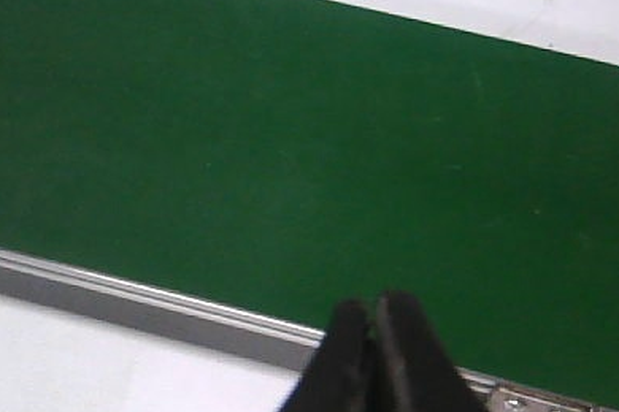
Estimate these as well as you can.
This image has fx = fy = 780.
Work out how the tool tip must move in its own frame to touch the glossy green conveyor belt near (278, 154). You'd move 0.042 metres left, 0.044 metres down and 0.198 metres forward.
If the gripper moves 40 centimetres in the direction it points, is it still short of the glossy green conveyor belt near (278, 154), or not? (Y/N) N
